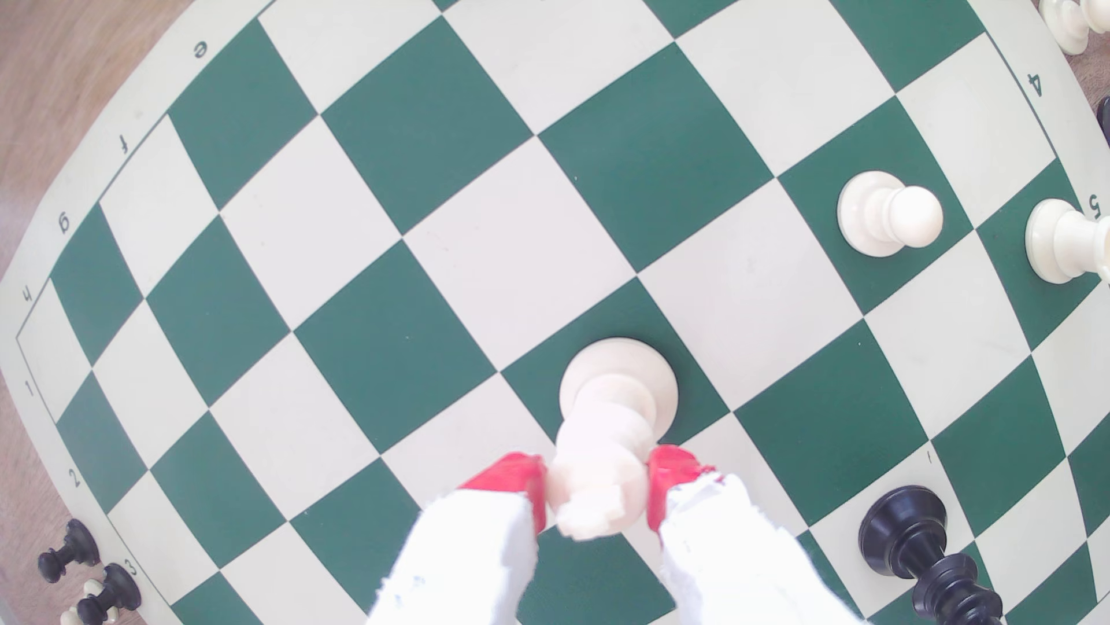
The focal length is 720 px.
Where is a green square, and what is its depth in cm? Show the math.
Position in the image: (657, 157)
Opposite edges: (608, 86), (704, 225)
Apparent size = sqrt((704 - 608)^2 + (225 - 86)^2) = 169 px
Actual size: about 3.7 cm
Distance from the camera = focal length * actual size / apparent size = 720 * 3.7 / 169 = 15.8 cm
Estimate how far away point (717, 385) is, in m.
0.157
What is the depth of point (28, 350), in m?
0.173
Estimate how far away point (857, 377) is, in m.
0.155
